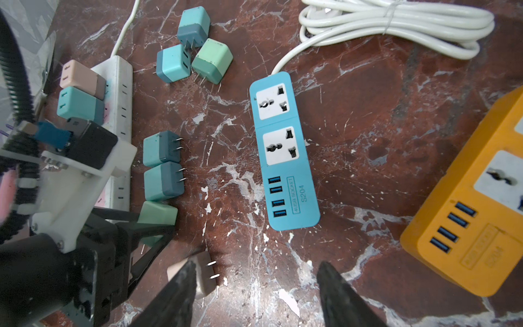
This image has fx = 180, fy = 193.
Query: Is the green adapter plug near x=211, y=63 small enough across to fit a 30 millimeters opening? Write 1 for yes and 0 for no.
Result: 0
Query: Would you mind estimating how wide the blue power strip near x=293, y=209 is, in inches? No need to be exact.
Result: around 2 inches
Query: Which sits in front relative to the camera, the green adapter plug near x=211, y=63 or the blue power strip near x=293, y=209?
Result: the blue power strip
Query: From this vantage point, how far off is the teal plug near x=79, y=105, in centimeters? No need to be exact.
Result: around 27 centimeters
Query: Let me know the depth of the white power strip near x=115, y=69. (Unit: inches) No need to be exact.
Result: around 12 inches
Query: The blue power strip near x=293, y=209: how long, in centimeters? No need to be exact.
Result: around 16 centimeters
